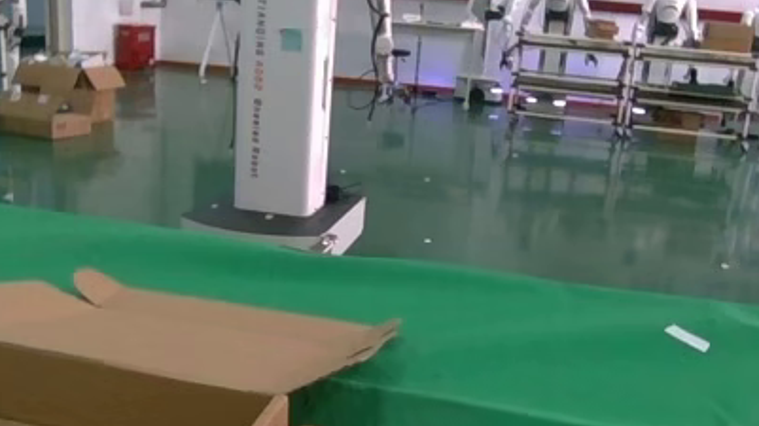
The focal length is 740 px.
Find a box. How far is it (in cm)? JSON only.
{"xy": [720, 36], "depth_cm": 581.4}
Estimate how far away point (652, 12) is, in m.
5.97
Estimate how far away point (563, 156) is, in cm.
516.3
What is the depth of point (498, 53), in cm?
642.5
